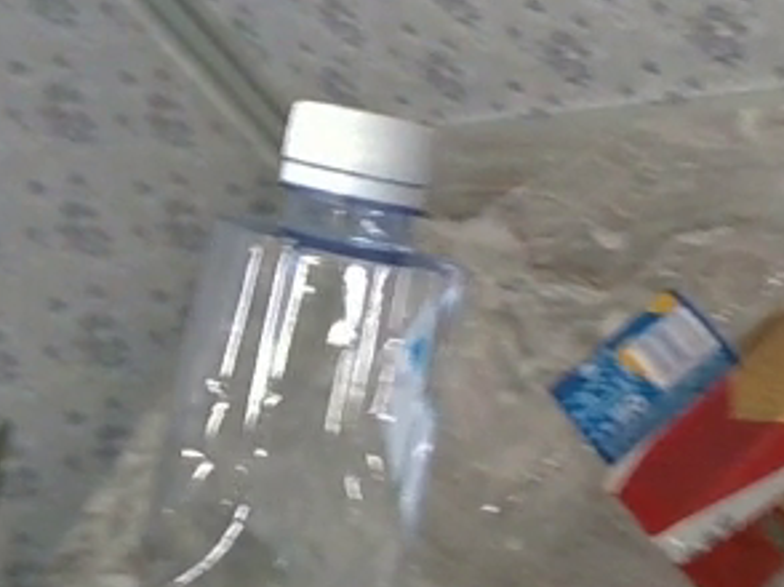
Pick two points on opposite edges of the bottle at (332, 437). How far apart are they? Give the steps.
Real span ≈ 5.8 cm
Edges: (175, 403), (427, 459)
Span in the image = √((427 - 175)² + (459 - 403)²) = 258 px
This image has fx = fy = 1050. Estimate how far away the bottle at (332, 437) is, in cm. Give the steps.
Depth = focal length · real span / span in the image = 1050 · 5.8 / 258 = 23.6 cm
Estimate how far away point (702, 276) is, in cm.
56.9
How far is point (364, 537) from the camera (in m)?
0.241
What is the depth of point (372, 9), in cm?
75.8
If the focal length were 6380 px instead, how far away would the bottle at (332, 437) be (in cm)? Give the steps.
Depth = focal length · real span / span in the image = 6380 · 5.8 / 258 = 143.4 cm
